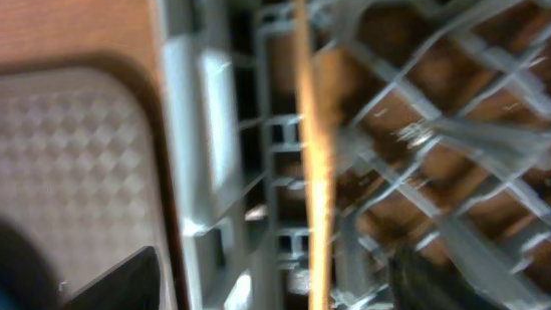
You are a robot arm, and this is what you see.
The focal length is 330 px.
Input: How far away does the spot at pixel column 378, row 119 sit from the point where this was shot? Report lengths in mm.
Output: Approximately 190 millimeters.
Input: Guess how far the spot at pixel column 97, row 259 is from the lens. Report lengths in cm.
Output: Approximately 24.1 centimeters.
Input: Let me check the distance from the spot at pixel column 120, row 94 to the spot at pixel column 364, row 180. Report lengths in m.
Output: Approximately 0.166 meters.
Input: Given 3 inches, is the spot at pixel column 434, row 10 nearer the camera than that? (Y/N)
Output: N.
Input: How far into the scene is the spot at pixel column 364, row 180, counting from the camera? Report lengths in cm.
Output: Approximately 19.7 centimeters.
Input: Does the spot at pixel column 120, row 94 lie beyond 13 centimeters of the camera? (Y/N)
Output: Y.
